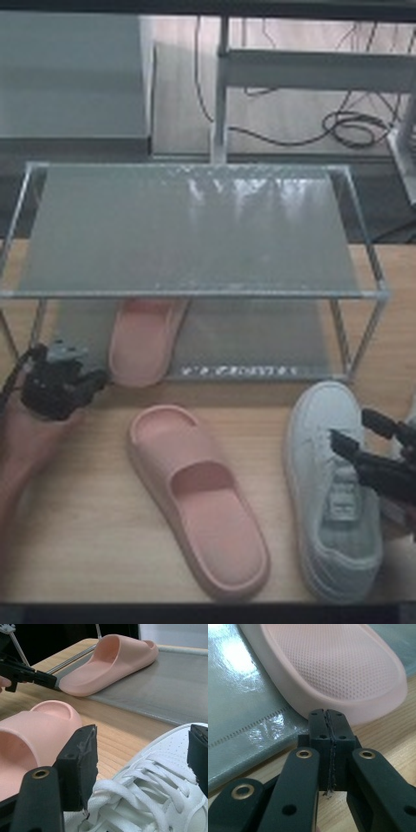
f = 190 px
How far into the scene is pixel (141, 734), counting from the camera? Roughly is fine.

Around 28 cm.

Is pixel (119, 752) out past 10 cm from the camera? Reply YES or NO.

YES.

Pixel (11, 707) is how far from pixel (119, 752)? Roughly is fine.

Around 28 cm.

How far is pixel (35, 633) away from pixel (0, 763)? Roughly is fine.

Around 116 cm.

